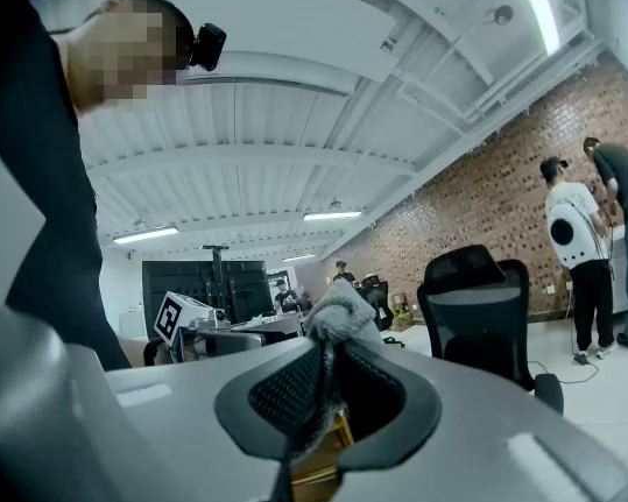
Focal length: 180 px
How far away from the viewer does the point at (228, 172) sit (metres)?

about 2.18 m

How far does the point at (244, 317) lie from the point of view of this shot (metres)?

about 1.63 m

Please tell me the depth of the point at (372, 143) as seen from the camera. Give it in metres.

about 2.08 m

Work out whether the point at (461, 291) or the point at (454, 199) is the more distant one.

the point at (454, 199)

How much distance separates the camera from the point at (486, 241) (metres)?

about 1.76 m

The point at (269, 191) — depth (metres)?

about 2.80 m

